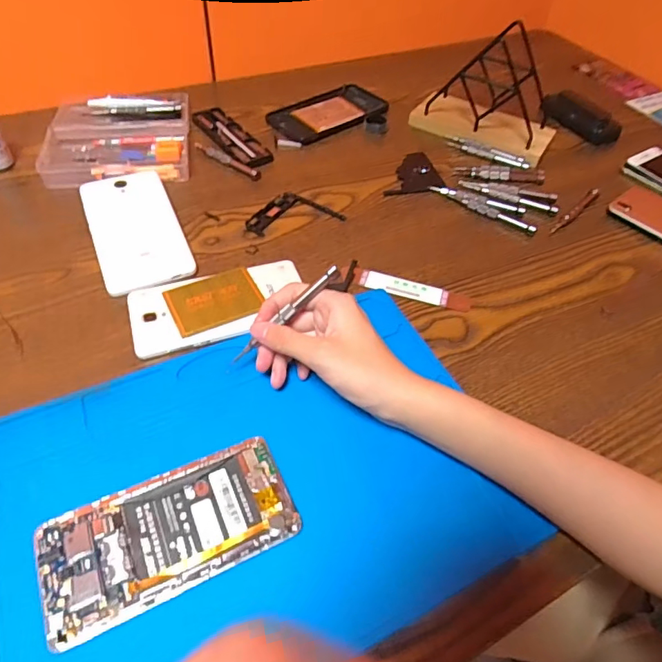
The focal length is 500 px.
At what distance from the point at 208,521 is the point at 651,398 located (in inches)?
13.40

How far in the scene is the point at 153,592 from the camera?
0.917 ft

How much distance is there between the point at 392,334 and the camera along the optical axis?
410 mm

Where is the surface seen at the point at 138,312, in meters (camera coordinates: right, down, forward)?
(-0.156, -0.015, 0.409)

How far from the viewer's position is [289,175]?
0.555 metres

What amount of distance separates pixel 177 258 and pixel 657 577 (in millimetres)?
413

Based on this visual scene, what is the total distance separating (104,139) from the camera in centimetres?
57.1

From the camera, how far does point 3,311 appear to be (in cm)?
41.1

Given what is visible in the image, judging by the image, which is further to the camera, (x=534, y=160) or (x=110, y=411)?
(x=534, y=160)

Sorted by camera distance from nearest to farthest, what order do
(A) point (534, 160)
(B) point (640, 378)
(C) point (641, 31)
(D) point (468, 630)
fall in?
(D) point (468, 630)
(B) point (640, 378)
(A) point (534, 160)
(C) point (641, 31)

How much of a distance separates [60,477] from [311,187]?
1.192 ft

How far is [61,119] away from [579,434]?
615mm

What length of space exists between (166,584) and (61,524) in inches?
2.87

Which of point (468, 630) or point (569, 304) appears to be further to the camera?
point (569, 304)

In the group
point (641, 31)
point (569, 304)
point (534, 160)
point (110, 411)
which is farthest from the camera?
point (641, 31)

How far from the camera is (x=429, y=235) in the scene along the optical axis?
50.5 cm

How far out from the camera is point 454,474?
0.334 m

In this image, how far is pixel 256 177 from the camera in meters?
0.545

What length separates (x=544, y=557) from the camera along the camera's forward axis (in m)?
0.312

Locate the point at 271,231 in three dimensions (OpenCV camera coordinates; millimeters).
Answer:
(-58, -98, 491)

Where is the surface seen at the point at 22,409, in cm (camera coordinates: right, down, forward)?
(-21.5, 5.4, 35.5)

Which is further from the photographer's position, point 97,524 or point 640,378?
point 640,378

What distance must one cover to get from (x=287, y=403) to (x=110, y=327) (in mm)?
156
